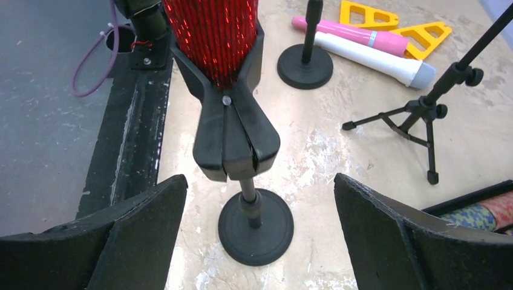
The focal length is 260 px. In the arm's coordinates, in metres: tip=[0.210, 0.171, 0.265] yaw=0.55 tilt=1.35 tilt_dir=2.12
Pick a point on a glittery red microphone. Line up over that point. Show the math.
Glittery red microphone: at (212, 23)
Going straight down, the gripper lands at: (258, 194)
Error right in the image ≈ -0.017 m
Error up in the image ≈ 0.040 m
Image right, in the arm's axes = (cos(yaw), sin(yaw)) = (cos(0.55), sin(0.55)) = (0.853, 0.523)
Image up, in the arm's axes = (-sin(yaw), cos(yaw)) = (-0.523, 0.853)
Move = error right × image right + error up × image up = -0.017 × (0.853, 0.523) + 0.040 × (-0.523, 0.853) = (-0.035, 0.025) m
Goal = tip + move = (0.210, 0.171) + (-0.035, 0.025) = (0.175, 0.196) m
Distance to move = √((-0.035)² + 0.025²) = 0.043 m
Already lined up (within 0.02 m)? 0.043 ≥ 0.02, so no
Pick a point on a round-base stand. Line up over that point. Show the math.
Round-base stand: at (255, 246)
Going straight down, the gripper lands at: (258, 194)
Error right in the image ≈ -0.009 m
Error up in the image ≈ 0.015 m (measured parallel to the ground, though from here the point appears below the landing spot)
Image right, in the arm's axes = (cos(yaw), sin(yaw)) = (cos(0.55), sin(0.55)) = (0.853, 0.523)
Image up, in the arm's axes = (-sin(yaw), cos(yaw)) = (-0.523, 0.853)
Move = error right × image right + error up × image up = -0.009 × (0.853, 0.523) + 0.015 × (-0.523, 0.853) = (-0.016, 0.008) m
Goal = tip + move = (0.210, 0.171) + (-0.016, 0.008) = (0.194, 0.179) m
Distance to move = √((-0.016)² + 0.008²) = 0.018 m
Already lined up (within 0.02 m)? 0.018 < 0.02, so yes
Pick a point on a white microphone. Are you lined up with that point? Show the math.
White microphone: at (414, 72)
Going straight down, the gripper lands at: (258, 194)
Error right in the image ≈ 0.270 m
Error up in the image ≈ 0.298 m
Image right, in the arm's axes = (cos(yaw), sin(yaw)) = (cos(0.55), sin(0.55)) = (0.853, 0.523)
Image up, in the arm's axes = (-sin(yaw), cos(yaw)) = (-0.523, 0.853)
Move = error right × image right + error up × image up = 0.270 × (0.853, 0.523) + 0.298 × (-0.523, 0.853) = (0.074, 0.395) m
Goal = tip + move = (0.210, 0.171) + (0.074, 0.395) = (0.284, 0.566) m
Distance to move = √(0.074² + 0.395²) = 0.402 m
Lined up (within 0.02 m)? 0.402 ≥ 0.02, so no
